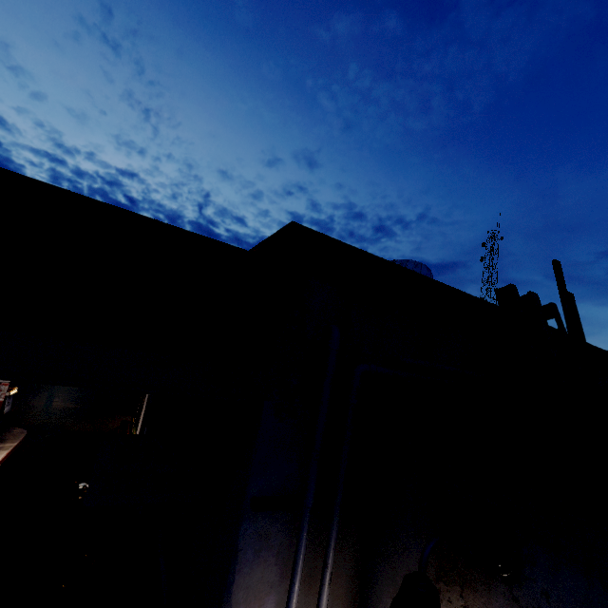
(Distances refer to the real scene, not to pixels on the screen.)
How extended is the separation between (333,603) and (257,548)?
68cm

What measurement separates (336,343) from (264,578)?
4.33ft

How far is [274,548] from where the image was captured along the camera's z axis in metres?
1.67

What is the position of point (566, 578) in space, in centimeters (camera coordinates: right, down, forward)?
(99, 103, 114)

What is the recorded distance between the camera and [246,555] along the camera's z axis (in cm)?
160

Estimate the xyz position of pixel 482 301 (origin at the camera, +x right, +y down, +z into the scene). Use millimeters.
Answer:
(1524, -20, 2602)

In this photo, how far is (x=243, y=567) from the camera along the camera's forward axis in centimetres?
159

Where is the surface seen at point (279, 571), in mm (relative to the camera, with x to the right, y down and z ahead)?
(-134, 1479, 1682)

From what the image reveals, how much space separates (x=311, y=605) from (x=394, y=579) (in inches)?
19.9

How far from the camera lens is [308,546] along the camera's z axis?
1.77 metres

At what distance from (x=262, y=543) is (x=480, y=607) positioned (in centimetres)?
105

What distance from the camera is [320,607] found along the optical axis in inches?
65.2

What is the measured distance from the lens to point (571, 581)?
44.5 inches

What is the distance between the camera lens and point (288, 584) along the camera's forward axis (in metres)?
1.70

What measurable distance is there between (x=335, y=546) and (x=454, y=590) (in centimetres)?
60

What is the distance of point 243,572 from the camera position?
1.59m

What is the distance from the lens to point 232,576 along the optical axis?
1560 millimetres
